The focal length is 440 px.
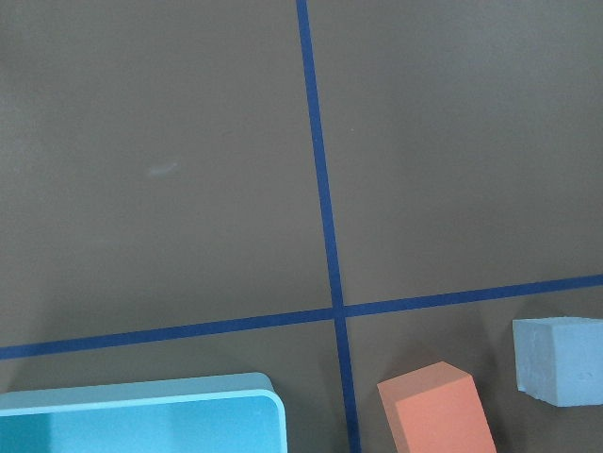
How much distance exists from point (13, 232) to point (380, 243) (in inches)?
12.62

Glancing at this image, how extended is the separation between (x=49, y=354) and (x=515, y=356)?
0.406m

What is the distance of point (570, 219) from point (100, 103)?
447 mm

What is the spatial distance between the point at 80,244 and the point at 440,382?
1.046ft

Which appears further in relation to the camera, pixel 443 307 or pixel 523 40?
pixel 523 40

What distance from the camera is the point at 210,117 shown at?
398 mm

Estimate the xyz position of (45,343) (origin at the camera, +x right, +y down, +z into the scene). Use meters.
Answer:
(-0.216, 0.098, 0.368)

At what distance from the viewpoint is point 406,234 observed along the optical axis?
399mm

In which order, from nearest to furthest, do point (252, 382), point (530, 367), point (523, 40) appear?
1. point (252, 382)
2. point (530, 367)
3. point (523, 40)

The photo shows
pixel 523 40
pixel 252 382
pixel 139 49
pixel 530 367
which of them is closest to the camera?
pixel 252 382

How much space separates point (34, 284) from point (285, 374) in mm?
228

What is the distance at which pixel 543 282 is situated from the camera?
403mm

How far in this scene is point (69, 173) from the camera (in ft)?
1.262

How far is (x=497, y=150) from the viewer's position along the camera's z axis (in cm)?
41.3

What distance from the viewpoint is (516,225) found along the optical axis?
407mm

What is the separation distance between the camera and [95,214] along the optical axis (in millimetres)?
382

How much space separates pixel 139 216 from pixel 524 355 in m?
0.356

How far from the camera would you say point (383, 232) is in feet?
1.305

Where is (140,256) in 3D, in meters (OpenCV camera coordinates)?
(-0.140, 0.024, 0.381)

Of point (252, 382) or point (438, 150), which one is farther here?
point (438, 150)

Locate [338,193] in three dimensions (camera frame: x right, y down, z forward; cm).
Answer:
(3.4, -3.1, 39.9)

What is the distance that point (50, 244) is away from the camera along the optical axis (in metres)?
0.377
